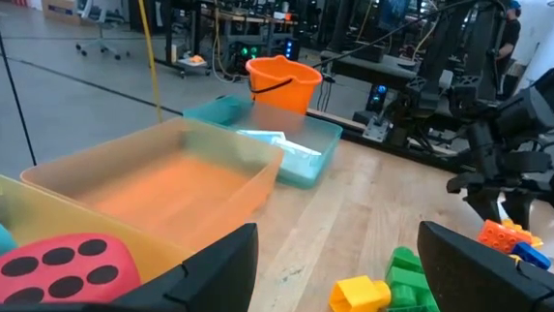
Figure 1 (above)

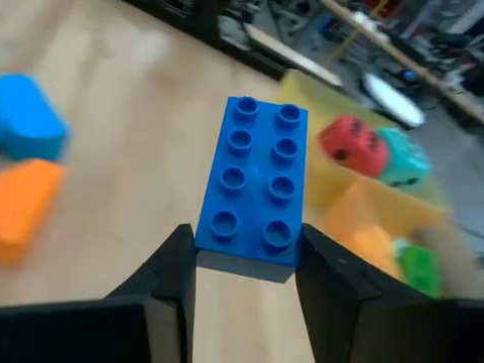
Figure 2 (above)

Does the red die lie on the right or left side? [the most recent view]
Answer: Right.
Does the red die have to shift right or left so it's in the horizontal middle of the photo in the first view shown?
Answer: Right.
